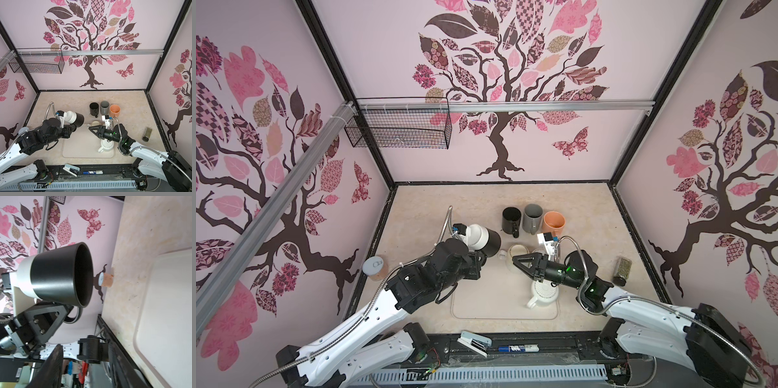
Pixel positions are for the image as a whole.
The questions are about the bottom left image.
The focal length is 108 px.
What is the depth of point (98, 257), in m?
0.717
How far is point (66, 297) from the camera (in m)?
0.140
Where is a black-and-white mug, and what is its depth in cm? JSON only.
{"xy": [59, 274], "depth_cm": 13.3}
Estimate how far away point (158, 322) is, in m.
0.271
